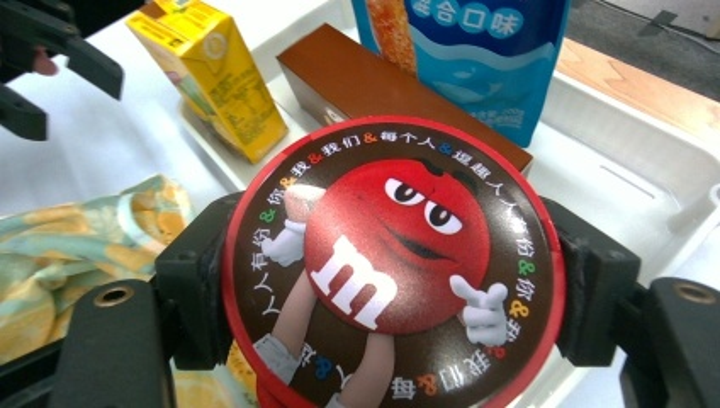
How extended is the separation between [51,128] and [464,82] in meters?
0.401

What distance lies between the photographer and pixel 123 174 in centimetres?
31.8

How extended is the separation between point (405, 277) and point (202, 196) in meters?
0.255

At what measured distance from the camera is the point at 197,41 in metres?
0.204

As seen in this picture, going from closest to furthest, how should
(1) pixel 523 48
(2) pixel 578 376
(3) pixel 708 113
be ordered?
(2) pixel 578 376 < (1) pixel 523 48 < (3) pixel 708 113

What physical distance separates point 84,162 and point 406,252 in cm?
37.4

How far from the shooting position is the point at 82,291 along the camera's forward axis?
0.846 ft

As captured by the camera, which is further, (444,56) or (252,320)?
(444,56)

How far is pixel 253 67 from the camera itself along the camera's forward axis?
0.787 feet

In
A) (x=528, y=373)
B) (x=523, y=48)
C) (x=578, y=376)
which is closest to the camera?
(x=528, y=373)

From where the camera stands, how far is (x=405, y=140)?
86mm

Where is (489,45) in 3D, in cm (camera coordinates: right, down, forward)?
(6.8, -8.2, 19.1)

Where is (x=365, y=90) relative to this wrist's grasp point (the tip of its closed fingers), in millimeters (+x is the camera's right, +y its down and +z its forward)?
(-4, -78, 122)

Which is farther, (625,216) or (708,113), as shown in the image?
(708,113)

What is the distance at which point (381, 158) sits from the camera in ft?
0.275

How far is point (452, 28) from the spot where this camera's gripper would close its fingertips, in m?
0.135

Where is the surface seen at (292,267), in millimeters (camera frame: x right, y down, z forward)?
(-13, 13, 73)

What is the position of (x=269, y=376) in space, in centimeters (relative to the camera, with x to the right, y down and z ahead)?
(-1.6, 3.1, 6.5)

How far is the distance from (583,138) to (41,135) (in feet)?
1.102

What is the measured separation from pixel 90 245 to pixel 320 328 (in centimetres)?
17.1

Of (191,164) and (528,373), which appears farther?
(191,164)

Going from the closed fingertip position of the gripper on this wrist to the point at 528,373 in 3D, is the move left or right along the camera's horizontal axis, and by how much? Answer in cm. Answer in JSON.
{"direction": "right", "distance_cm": 2.1}

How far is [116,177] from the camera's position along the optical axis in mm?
318

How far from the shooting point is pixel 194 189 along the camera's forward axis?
0.294 meters

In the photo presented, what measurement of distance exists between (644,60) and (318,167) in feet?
4.777

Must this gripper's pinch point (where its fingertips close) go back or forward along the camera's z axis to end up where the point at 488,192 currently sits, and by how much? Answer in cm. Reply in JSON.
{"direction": "back", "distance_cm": 3.3}

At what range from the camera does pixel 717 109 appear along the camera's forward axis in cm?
27.2
